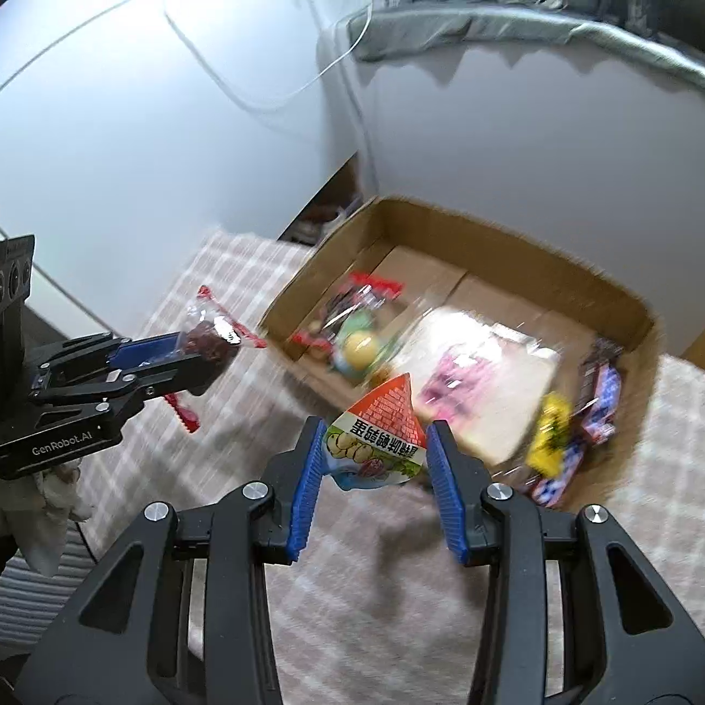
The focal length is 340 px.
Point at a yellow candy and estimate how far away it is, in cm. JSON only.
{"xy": [360, 351], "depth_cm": 24.0}
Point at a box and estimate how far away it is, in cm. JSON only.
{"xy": [489, 270], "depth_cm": 26.6}
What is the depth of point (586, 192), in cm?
49.8
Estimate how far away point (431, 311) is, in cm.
23.6
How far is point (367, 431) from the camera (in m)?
0.107
